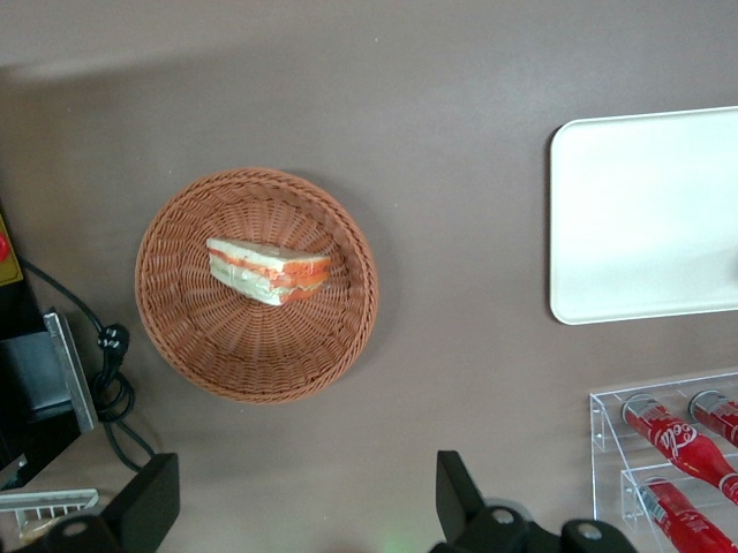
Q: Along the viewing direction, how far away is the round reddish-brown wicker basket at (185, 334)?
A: 56.9 cm
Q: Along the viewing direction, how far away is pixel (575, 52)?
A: 54.3 cm
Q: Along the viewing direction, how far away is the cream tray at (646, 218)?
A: 57.9 cm
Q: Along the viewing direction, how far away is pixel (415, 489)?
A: 65.6 cm
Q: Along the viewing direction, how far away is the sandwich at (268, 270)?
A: 47.9 cm
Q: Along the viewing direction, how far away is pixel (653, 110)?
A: 55.6 cm
